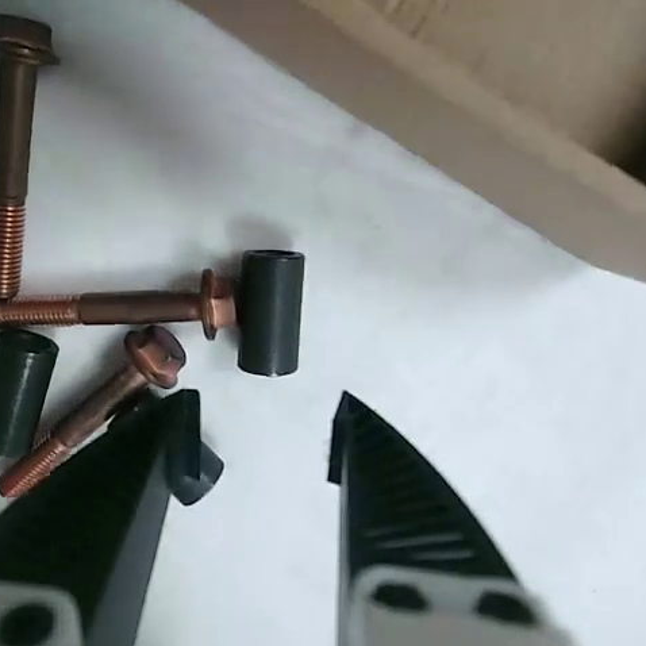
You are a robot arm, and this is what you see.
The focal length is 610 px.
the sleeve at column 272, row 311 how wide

0.7 inches

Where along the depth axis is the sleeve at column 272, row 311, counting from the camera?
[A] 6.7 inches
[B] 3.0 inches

A

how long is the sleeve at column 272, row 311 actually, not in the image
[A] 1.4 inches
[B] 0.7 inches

A

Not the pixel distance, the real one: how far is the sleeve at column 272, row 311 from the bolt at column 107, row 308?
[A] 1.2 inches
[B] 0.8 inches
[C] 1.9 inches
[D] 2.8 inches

C

